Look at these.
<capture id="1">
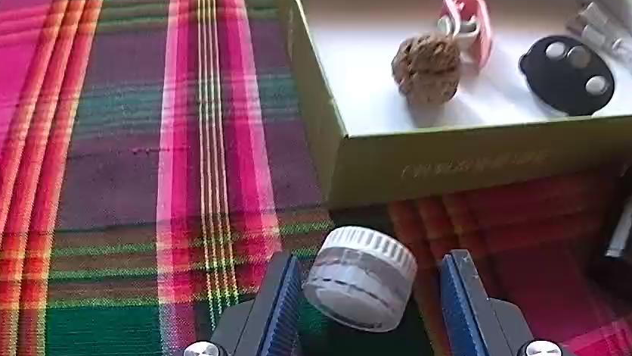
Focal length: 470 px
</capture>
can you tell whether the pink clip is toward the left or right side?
right
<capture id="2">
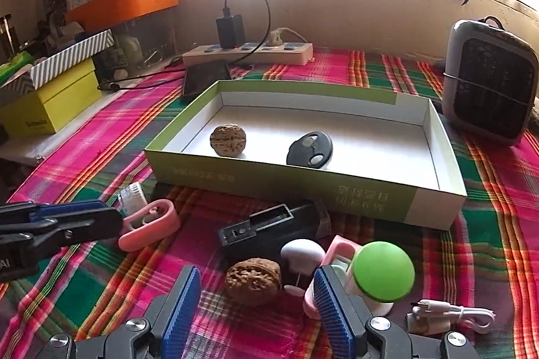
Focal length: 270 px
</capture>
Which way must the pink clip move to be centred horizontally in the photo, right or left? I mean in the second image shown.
right
